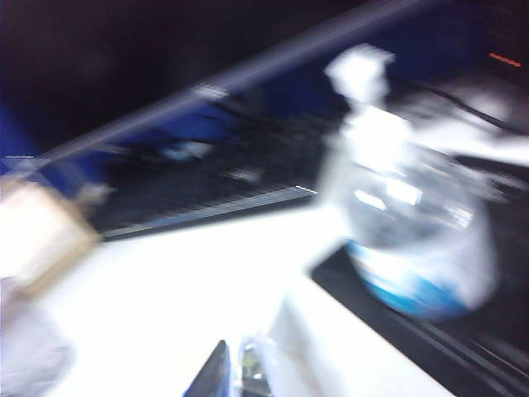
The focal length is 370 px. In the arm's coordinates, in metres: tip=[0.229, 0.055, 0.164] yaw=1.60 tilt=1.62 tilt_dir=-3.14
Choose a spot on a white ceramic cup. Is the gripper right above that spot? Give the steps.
White ceramic cup: pixel (30, 351)
Where the gripper would land: below the image
Offset right in the image ≈ -0.353 m
Offset up in the image ≈ 0.217 m
Image right, in the arm's axes = (cos(yaw), sin(yaw)) = (cos(1.60), sin(1.60)) = (-0.029, 1.000)
Image up, in the arm's axes = (-sin(yaw), cos(yaw)) = (-1.000, -0.029)
Move = offset right × image right + offset up × image up = -0.353 × (-0.029, 1.000) + 0.217 × (-1.000, -0.029) = (-0.207, -0.359) m
New position = tip + move = (0.229, 0.055) + (-0.207, -0.359) = (0.022, -0.304) m
Length of the move = √((-0.207)² + (-0.359)²) = 0.414 m
Lined up (within 0.02 m)? 0.414 ≥ 0.02, so no
